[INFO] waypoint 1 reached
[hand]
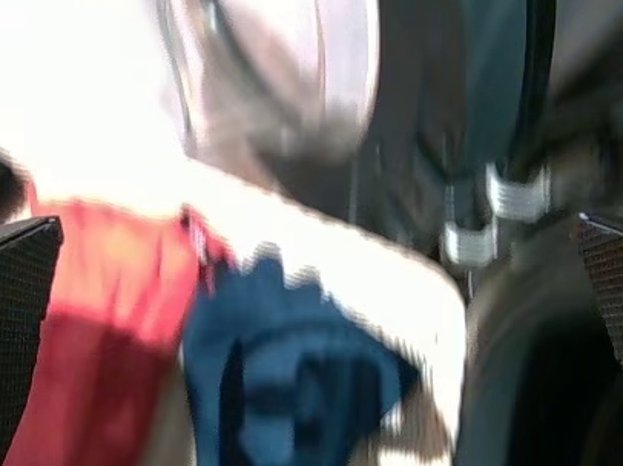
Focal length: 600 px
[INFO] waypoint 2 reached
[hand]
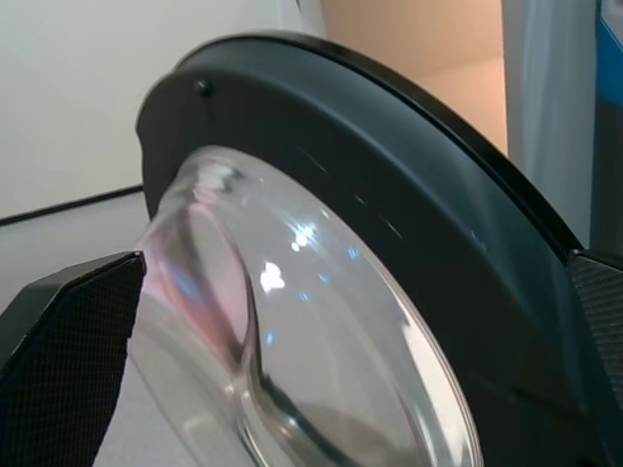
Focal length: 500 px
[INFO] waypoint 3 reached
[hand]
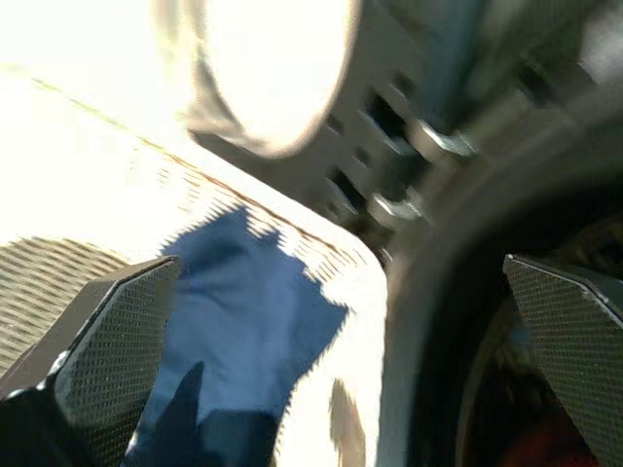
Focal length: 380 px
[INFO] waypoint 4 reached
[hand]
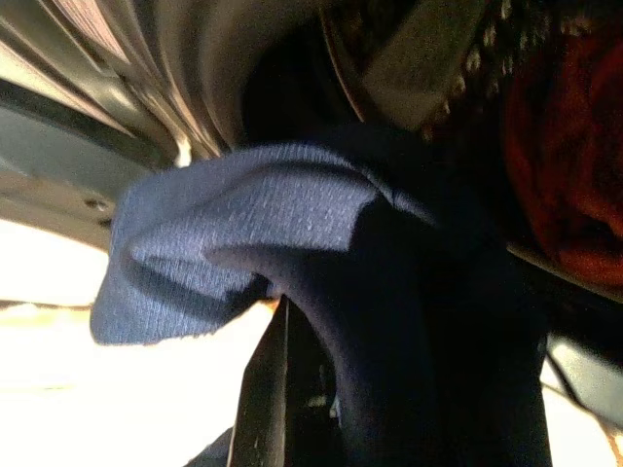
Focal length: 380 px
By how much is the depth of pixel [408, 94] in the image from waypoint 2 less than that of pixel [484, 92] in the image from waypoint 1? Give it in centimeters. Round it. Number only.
4

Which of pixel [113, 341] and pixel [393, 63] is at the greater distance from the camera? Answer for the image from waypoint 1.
pixel [113, 341]

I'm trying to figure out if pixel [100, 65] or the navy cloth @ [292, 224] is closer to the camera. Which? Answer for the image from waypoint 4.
navy cloth @ [292, 224]

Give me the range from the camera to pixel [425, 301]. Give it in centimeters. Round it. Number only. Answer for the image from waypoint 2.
20

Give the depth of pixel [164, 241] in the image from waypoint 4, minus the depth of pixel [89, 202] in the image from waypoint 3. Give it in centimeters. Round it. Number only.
-16

